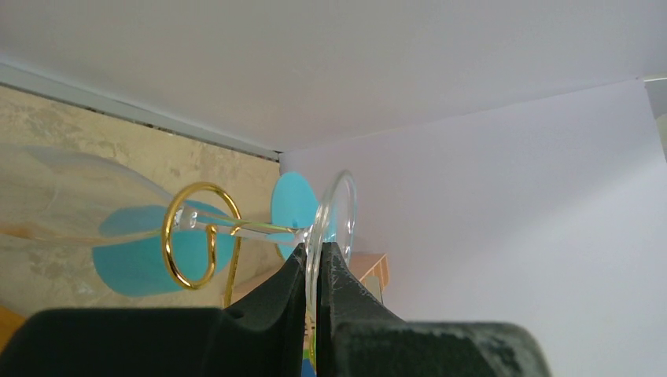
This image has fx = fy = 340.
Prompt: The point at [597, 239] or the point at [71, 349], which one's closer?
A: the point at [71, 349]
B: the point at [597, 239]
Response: A

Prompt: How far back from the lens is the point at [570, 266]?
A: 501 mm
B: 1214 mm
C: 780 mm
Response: C

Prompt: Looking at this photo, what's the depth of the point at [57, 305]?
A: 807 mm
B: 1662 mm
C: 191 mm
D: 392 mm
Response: D

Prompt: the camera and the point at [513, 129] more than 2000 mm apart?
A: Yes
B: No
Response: B

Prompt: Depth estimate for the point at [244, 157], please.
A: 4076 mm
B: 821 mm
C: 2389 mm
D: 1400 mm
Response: B

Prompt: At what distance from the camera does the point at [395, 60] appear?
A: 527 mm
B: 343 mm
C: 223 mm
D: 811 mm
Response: A

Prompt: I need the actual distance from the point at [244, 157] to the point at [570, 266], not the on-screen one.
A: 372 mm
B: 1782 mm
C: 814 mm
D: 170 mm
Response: C

